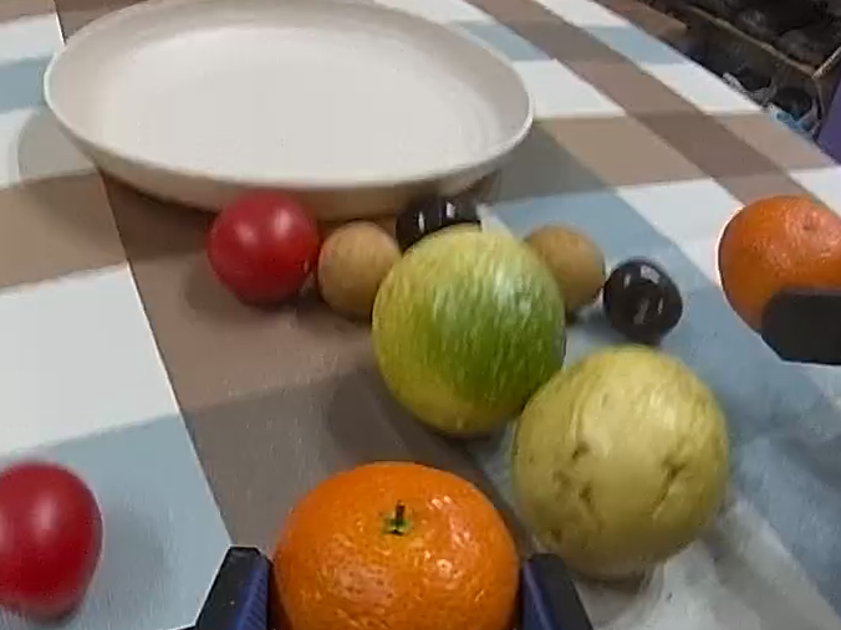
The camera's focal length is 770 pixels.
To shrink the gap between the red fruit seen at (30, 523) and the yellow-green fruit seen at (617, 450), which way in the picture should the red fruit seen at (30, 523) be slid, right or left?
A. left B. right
B
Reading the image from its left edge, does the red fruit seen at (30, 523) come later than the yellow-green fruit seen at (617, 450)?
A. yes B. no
B
